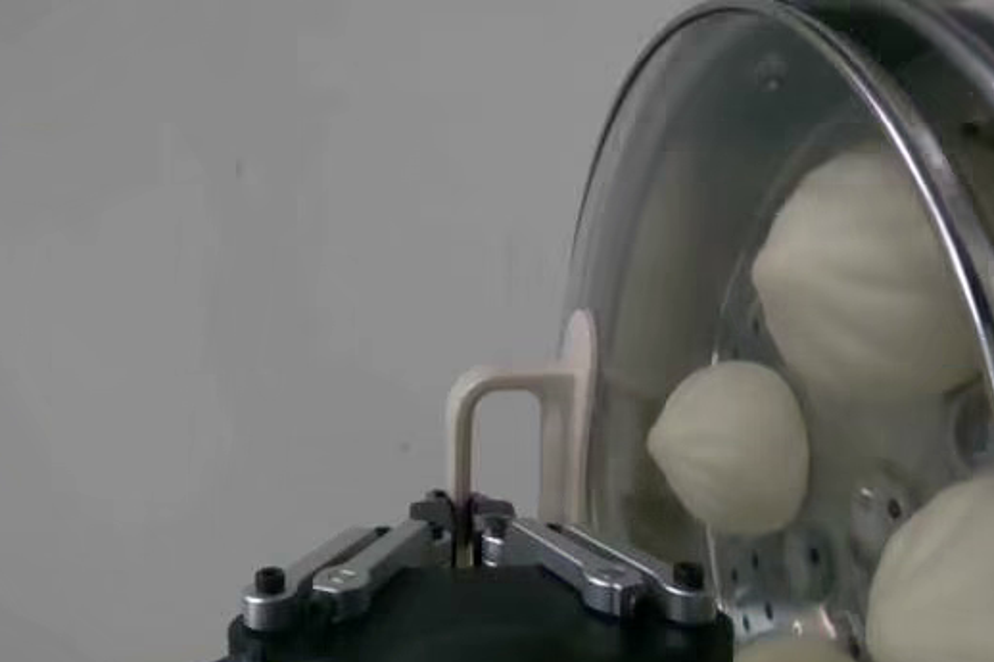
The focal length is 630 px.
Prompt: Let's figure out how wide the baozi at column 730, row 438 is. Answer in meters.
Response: About 0.062 m.

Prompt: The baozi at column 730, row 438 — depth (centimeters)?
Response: About 25.8 cm.

